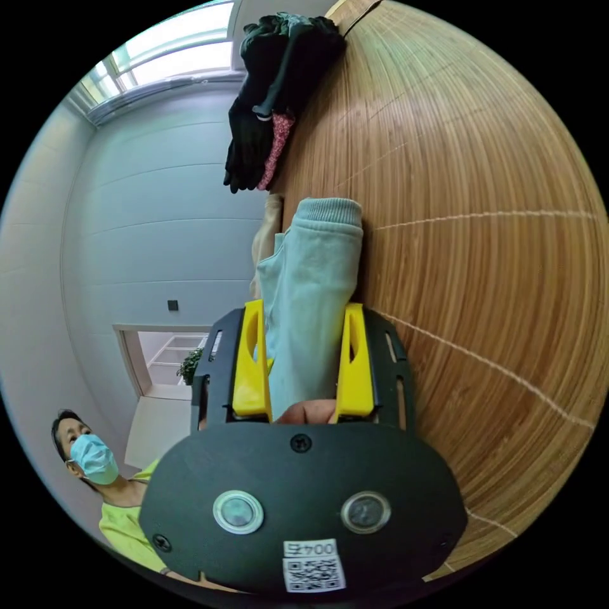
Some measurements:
The estimated depth of the surface at (376, 171) from the camera is 0.10 metres.
The surface at (408, 215) appears at a camera distance of 0.08 metres.
The real-world distance between the surface at (408, 215) and the surface at (376, 171) is approximately 0.05 metres.
Along the camera's viewing axis, the surface at (401, 209) is 0.08 metres out.
